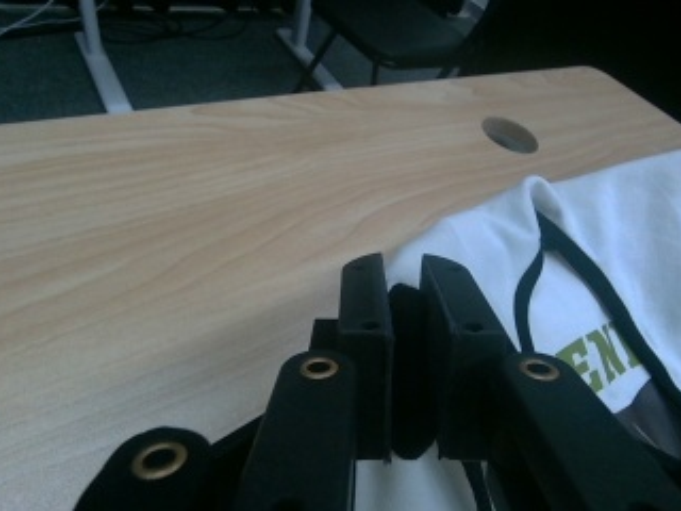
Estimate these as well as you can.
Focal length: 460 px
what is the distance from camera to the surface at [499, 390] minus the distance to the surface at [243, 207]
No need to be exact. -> -0.18 metres
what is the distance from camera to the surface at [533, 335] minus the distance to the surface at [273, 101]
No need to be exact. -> -0.12 metres
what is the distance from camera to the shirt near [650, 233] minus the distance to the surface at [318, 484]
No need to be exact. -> 0.18 metres
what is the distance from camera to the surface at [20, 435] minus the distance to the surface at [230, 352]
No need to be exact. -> -0.04 metres
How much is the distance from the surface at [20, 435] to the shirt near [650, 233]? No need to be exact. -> 0.29 metres
